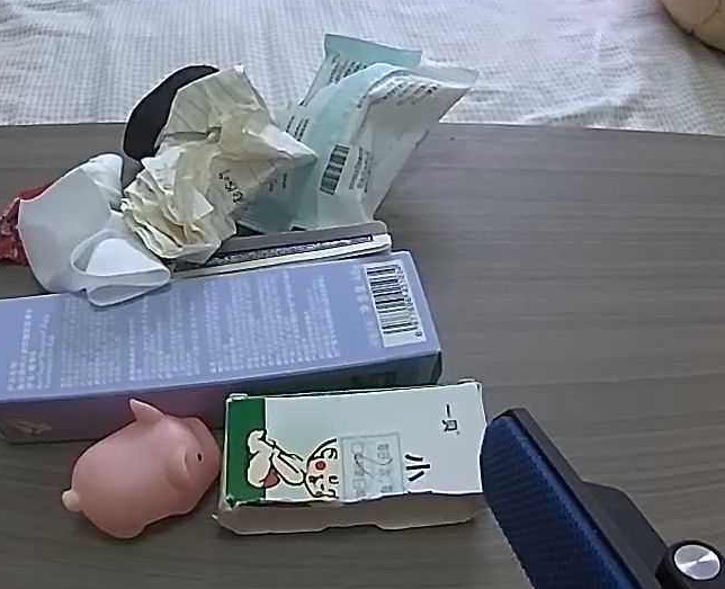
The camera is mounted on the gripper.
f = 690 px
[request] Taking 60 cm as the threshold, is the spot at (278, 296) beyond it from the camera?
[reply] No.
[request] Estimate the distance between the camera and the spot at (488, 243). (Unit: centimeters) Just the number.
[reply] 29.5
[request] Depth estimate for the table located at (714, 346), please. (Unit: centimeters) Just the number.
[reply] 26.6
[request] Report the point-to-point distance between the table located at (714, 346) and the spot at (198, 559). (Unit: centimeters) Just the number.
[reply] 21.6
[request] Work out which of the spot at (198, 559) and the spot at (676, 382) is closer to the camera.
[reply] spot at (198, 559)
